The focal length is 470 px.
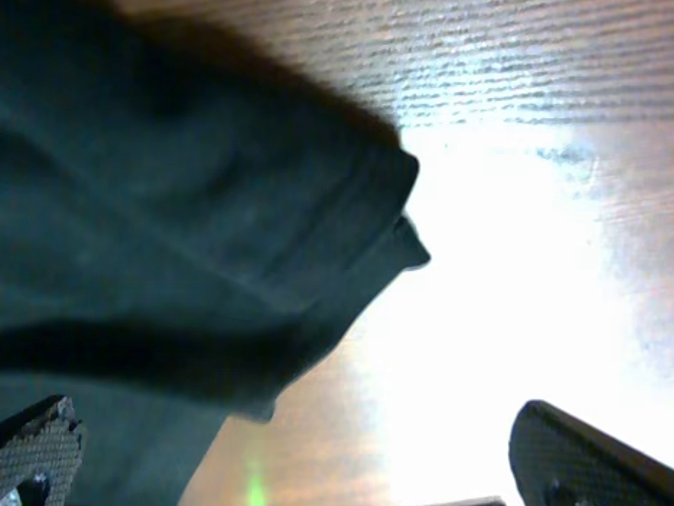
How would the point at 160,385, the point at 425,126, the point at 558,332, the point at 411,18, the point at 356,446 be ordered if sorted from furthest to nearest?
the point at 356,446 > the point at 558,332 > the point at 160,385 > the point at 425,126 > the point at 411,18

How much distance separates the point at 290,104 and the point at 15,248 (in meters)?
0.105

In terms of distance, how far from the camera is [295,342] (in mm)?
204

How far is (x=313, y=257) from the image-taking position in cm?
15.6

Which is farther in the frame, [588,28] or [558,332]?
[558,332]

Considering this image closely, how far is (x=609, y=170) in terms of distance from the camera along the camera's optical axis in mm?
167

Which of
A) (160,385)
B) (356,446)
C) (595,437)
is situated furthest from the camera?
(356,446)

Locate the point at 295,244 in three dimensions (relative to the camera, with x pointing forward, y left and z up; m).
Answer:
(0.152, 0.014, 0.003)

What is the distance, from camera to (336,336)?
0.205 meters

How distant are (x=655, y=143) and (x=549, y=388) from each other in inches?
5.87

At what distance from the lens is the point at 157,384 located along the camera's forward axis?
199 mm

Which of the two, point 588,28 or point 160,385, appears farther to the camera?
point 160,385

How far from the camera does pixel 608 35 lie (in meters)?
0.135

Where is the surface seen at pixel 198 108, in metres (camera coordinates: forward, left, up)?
(0.121, 0.037, 0.038)

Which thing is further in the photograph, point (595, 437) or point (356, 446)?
point (356, 446)

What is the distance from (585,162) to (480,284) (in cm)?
6.0

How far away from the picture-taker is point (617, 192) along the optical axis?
0.175 m

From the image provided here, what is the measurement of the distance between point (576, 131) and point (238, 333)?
0.146 m

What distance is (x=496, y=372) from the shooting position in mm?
246

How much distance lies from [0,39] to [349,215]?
4.09 inches

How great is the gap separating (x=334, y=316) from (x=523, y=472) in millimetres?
110

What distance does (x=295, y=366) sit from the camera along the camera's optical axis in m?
0.210

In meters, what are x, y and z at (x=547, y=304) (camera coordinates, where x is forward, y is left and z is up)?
(0.213, -0.092, -0.023)
